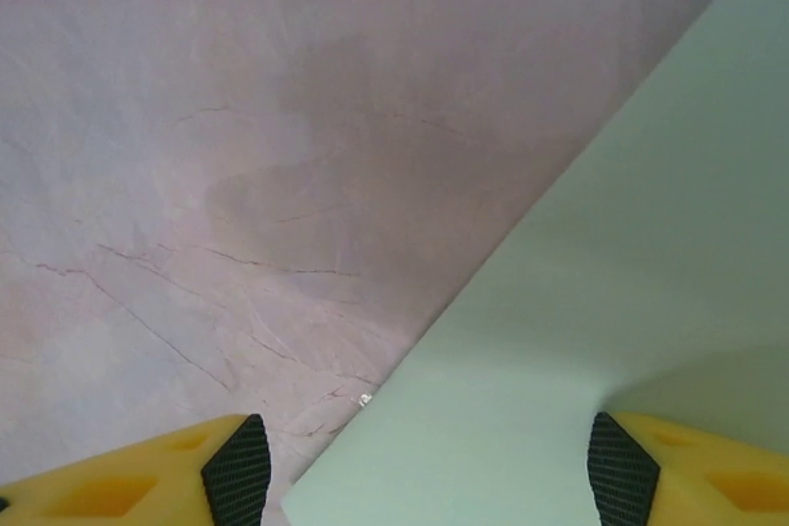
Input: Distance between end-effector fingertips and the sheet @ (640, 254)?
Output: 48 millimetres.
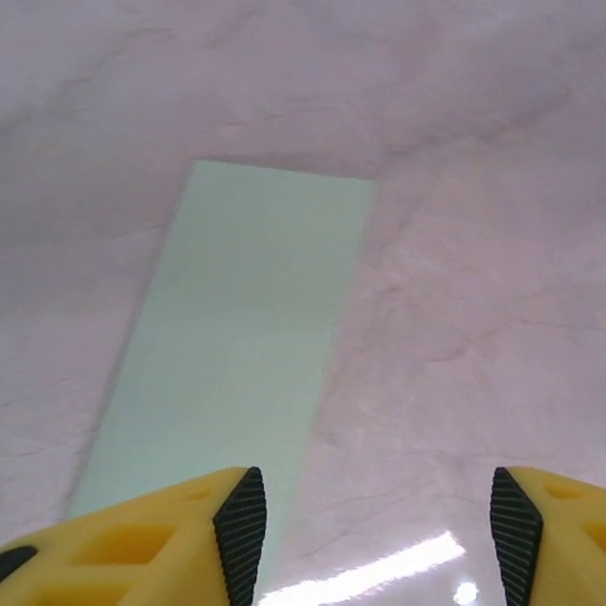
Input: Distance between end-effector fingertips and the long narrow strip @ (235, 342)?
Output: 171 millimetres.
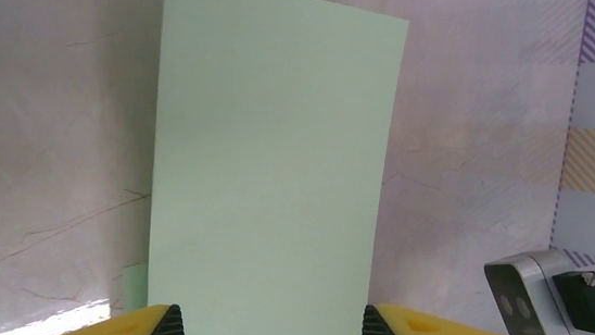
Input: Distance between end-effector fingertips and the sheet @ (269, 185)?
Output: 80 millimetres.
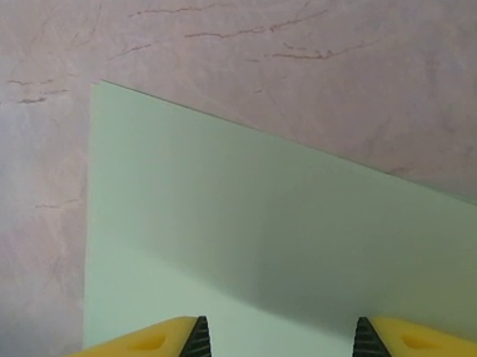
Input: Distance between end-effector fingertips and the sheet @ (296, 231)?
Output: 21 millimetres.
